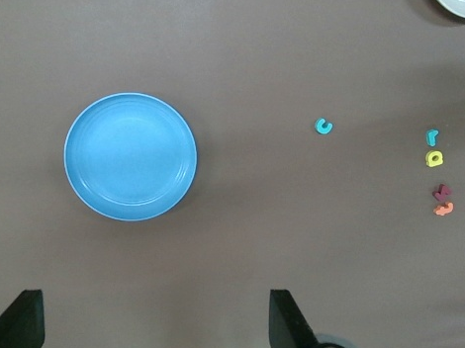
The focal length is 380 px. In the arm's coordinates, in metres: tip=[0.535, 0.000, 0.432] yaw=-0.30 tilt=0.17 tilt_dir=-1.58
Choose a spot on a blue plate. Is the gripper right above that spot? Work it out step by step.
Blue plate: at (131, 156)
Where the gripper would land: (161, 123)
Offset right in the image ≈ -0.049 m
Offset up in the image ≈ -0.052 m
Image right, in the arm's axes = (cos(yaw), sin(yaw)) = (cos(-0.30), sin(-0.30)) = (0.955, -0.296)
Image up, in the arm's axes = (-sin(yaw), cos(yaw)) = (0.296, 0.955)
Move = offset right × image right + offset up × image up = -0.049 × (0.955, -0.296) + (-0.052) × (0.296, 0.955) = (-0.062, -0.035) m
Target = tip + move = (0.535, 0.000) + (-0.062, -0.035) = (0.473, -0.035) m
Distance to move = √((-0.062)² + (-0.035)²) = 0.071 m
Lined up (within 0.02 m)? 0.071 ≥ 0.02, so no
